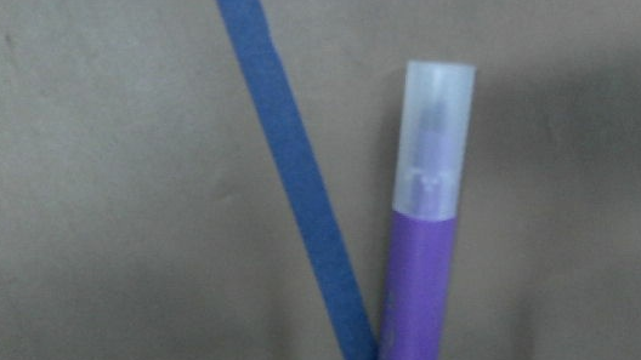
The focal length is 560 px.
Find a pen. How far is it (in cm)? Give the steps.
Location: (437, 95)
Edge pixels: (387, 275), (447, 281)
Span in the image = √((447 - 387)² + (281 - 275)²) = 60 px
Real span ≈ 1.5 cm
Distance = focal length × real span / span in the image = 560 × 1.5 / 60 = 14.0 cm
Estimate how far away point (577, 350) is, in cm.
15.0
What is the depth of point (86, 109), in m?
0.142
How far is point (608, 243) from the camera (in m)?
0.143
